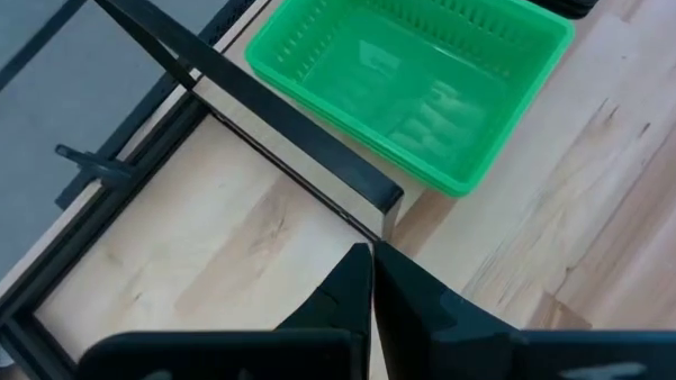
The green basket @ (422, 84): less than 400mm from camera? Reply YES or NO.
YES

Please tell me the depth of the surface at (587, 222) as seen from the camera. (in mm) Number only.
285

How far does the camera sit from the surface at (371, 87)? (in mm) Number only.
278

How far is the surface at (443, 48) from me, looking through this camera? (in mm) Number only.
272

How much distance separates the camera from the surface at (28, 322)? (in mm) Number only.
303

